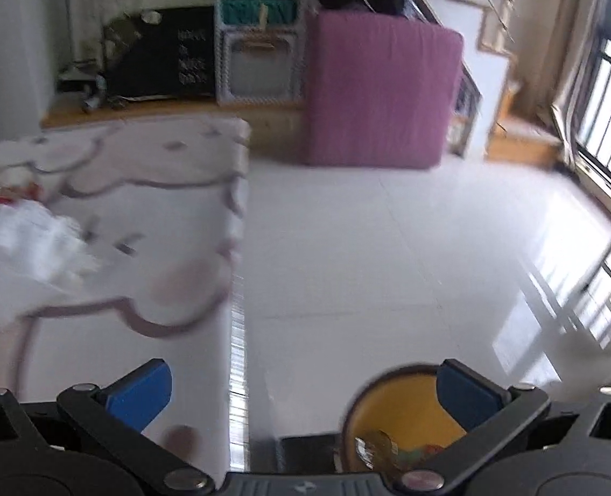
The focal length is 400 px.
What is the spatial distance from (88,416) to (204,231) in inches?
10.80

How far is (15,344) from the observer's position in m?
0.234

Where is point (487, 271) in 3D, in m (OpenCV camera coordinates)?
(0.727, 0.087, 1.489)

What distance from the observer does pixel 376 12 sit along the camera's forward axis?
1.632 metres

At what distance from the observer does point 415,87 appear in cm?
175.7

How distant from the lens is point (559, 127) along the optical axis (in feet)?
7.310

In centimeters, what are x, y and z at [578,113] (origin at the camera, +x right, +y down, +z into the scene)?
(189.3, -96.3, 220.8)

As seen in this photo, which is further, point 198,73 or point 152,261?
point 198,73

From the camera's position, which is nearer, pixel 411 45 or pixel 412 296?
pixel 412 296

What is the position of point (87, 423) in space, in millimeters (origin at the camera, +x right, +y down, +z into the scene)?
(-48, 38, 73)

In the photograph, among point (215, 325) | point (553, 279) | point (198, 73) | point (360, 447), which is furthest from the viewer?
point (198, 73)

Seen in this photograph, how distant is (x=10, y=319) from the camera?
24.9 centimetres

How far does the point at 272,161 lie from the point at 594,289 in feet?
5.477

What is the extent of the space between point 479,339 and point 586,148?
1.995 metres

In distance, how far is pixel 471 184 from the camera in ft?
6.687

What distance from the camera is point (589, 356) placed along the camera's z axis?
118.4 centimetres

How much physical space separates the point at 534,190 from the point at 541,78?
0.949m

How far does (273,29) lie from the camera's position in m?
1.691

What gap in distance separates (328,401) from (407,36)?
5.108 ft

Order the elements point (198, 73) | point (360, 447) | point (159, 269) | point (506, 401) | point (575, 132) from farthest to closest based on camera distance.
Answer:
point (575, 132), point (198, 73), point (360, 447), point (159, 269), point (506, 401)

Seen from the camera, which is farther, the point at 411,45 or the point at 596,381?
the point at 411,45

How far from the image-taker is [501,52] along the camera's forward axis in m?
1.841

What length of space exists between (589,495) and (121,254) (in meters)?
0.342
